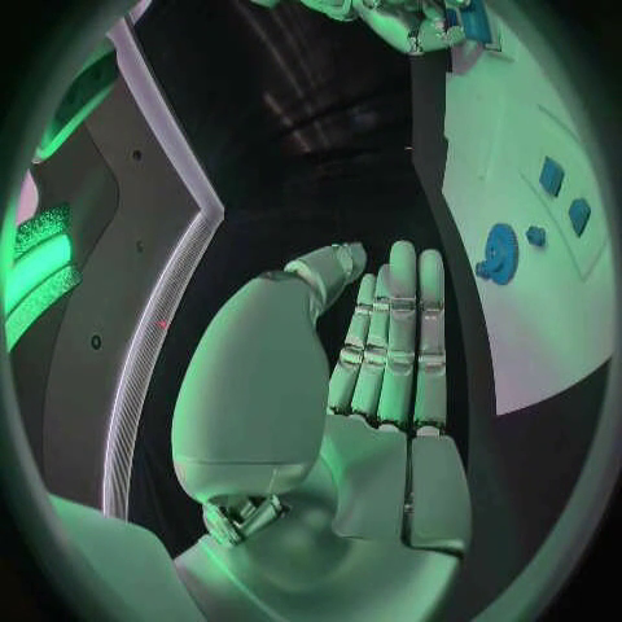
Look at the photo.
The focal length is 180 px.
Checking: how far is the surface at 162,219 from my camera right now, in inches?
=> around 43.1 in
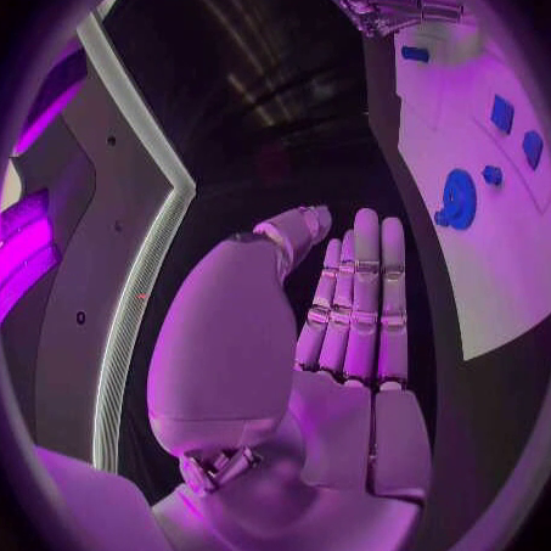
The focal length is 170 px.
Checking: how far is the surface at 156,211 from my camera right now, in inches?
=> around 51.5 in
